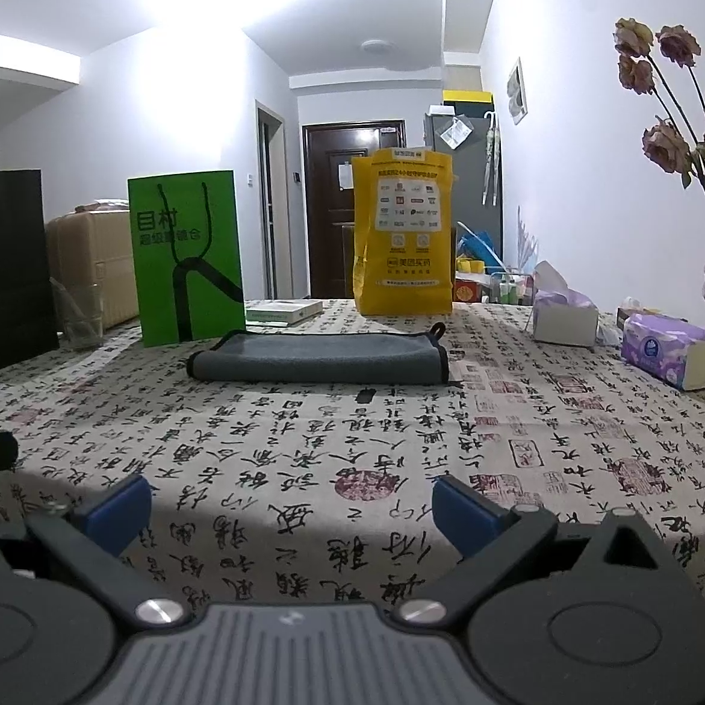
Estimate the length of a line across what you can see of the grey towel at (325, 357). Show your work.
Real size ≈ 29.0 cm
Edge pixels: (187, 363), (445, 353)
Size in pixels = √((445 - 187)² + (363 - 353)²) = 258 px
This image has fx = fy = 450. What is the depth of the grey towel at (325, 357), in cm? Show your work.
Depth = focal length · real size / size in pixels = 450 · 29.0 / 258 = 50.6 cm
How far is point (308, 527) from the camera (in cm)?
25.4
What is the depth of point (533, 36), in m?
1.448
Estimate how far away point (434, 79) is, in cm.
392.6
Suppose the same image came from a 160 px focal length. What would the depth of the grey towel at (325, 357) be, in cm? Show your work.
Depth = focal length · real size / size in pixels = 160 · 29.0 / 258 = 18.0 cm
